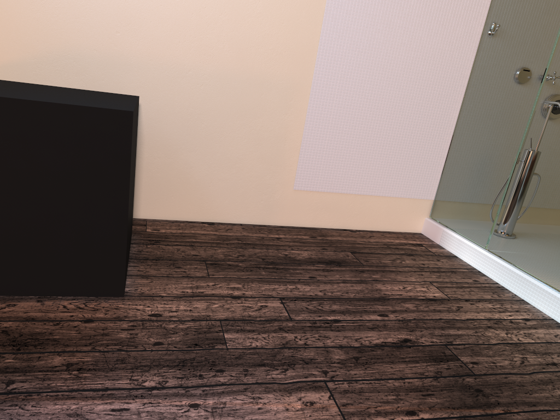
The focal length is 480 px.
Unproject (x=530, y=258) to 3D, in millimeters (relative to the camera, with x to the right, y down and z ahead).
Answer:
(1346, 156, 2608)

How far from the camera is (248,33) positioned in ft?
9.26

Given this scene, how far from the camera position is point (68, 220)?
185cm

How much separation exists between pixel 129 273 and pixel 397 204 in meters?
1.98

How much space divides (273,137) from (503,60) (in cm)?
146

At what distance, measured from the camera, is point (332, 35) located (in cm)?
294

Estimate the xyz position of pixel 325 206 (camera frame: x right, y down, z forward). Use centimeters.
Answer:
(31, -15, 333)

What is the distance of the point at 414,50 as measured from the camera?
121 inches

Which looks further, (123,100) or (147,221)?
(147,221)

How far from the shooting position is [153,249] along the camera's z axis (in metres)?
2.59

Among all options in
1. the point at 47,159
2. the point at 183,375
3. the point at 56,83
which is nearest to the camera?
the point at 183,375

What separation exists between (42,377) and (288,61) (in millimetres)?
2197

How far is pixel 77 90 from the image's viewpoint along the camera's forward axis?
91.6 inches

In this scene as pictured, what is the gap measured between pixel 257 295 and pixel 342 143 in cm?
138

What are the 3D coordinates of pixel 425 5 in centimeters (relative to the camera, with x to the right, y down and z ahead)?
(90, -139, 300)

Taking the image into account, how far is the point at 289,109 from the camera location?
3.03 meters

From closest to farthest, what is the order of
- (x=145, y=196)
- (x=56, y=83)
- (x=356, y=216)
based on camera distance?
1. (x=56, y=83)
2. (x=145, y=196)
3. (x=356, y=216)

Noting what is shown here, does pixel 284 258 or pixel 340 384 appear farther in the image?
pixel 284 258

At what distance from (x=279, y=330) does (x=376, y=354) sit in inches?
15.3

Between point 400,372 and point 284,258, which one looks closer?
point 400,372

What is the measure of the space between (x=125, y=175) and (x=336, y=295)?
3.68 ft

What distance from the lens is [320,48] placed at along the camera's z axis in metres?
2.94

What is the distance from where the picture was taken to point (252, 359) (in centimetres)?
173
